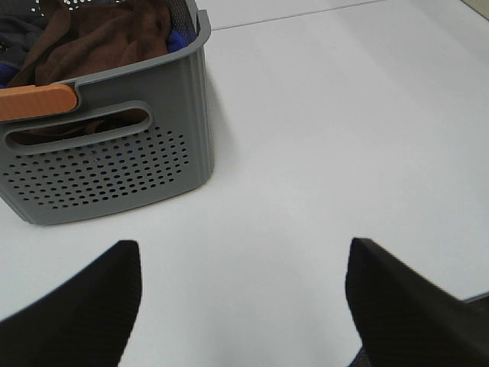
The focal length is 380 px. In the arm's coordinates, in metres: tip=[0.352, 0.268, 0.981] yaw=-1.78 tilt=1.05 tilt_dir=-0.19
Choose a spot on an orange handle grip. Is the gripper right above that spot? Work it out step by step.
Orange handle grip: at (37, 101)
Where the gripper would land: below the picture
Error right in the picture ≈ -0.159 m
Error up in the picture ≈ 0.174 m
Picture right, in the arm's axes = (cos(yaw), sin(yaw)) = (cos(-1.78), sin(-1.78)) = (-0.208, -0.978)
Picture up, in the arm's axes = (-sin(yaw), cos(yaw)) = (0.978, -0.208)
Move = error right × picture right + error up × picture up = -0.159 × (-0.208, -0.978) + 0.174 × (0.978, -0.208) = (0.203, 0.119) m
Goal = tip + move = (0.352, 0.268) + (0.203, 0.119) = (0.555, 0.387) m
Length of the move = √(0.203² + 0.119²) = 0.235 m
Lined up (within 0.02 m)? 0.235 ≥ 0.02, so no
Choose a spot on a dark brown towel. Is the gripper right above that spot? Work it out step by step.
Dark brown towel: at (99, 41)
Where the gripper would land: below the picture
Error right in the picture ≈ -0.183 m
Error up in the picture ≈ 0.378 m
Picture right, in the arm's axes = (cos(yaw), sin(yaw)) = (cos(-1.78), sin(-1.78)) = (-0.208, -0.978)
Picture up, in the arm's axes = (-sin(yaw), cos(yaw)) = (0.978, -0.208)
Move = error right × picture right + error up × picture up = -0.183 × (-0.208, -0.978) + 0.378 × (0.978, -0.208) = (0.408, 0.100) m
Goal = tip + move = (0.352, 0.268) + (0.408, 0.100) = (0.760, 0.368) m
Length of the move = √(0.408² + 0.100²) = 0.420 m
Lined up (within 0.02 m)? 0.420 ≥ 0.02, so no
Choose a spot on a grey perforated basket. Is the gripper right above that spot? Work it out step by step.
Grey perforated basket: at (114, 175)
Where the gripper would land: below the picture
Error right in the picture ≈ -0.133 m
Error up in the picture ≈ 0.187 m
Picture right, in the arm's axes = (cos(yaw), sin(yaw)) = (cos(-1.78), sin(-1.78)) = (-0.208, -0.978)
Picture up, in the arm's axes = (-sin(yaw), cos(yaw)) = (0.978, -0.208)
Move = error right × picture right + error up × picture up = -0.133 × (-0.208, -0.978) + 0.187 × (0.978, -0.208) = (0.211, 0.091) m
Goal = tip + move = (0.352, 0.268) + (0.211, 0.091) = (0.563, 0.359) m
Length of the move = √(0.211² + 0.091²) = 0.230 m
Lined up (within 0.02 m)? 0.230 ≥ 0.02, so no
